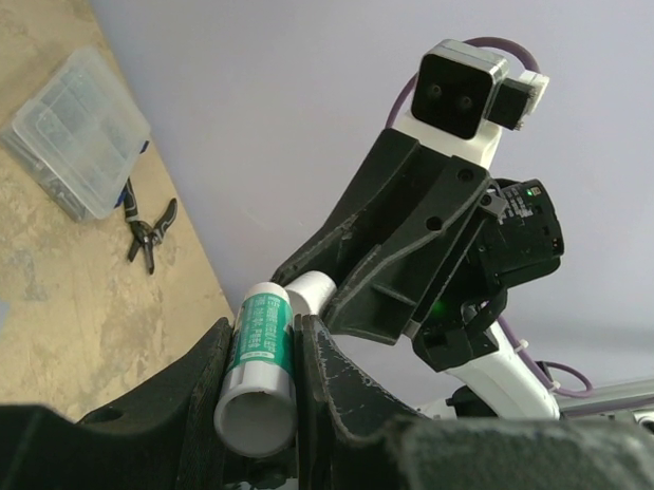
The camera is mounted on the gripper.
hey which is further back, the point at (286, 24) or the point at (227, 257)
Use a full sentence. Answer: Between the point at (286, 24) and the point at (227, 257), the greater distance from the camera belongs to the point at (227, 257).
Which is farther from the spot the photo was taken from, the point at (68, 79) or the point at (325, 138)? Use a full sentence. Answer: Seen from the camera, of the point at (68, 79) and the point at (325, 138) the further one is the point at (325, 138).
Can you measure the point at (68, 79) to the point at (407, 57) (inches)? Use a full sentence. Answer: In the real scene, the point at (68, 79) and the point at (407, 57) are separated by 18.0 in, point to point.
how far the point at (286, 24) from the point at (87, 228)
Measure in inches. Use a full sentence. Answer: The point at (286, 24) and the point at (87, 228) sit about 16.2 in from each other.
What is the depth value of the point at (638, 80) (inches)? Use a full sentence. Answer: The z-distance from the camera to the point at (638, 80) is 25.4 in.
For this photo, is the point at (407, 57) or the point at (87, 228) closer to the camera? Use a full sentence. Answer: Between the point at (87, 228) and the point at (407, 57), the nearer to the camera turns out to be the point at (87, 228).
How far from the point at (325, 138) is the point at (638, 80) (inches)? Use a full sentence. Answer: The distance of the point at (638, 80) from the point at (325, 138) is about 17.2 in.
